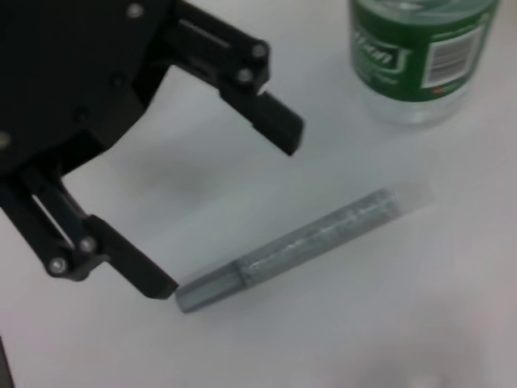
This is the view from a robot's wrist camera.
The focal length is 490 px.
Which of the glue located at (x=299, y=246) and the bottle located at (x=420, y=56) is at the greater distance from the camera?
glue
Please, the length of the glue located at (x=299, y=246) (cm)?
12.8
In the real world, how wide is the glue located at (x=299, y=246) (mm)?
15
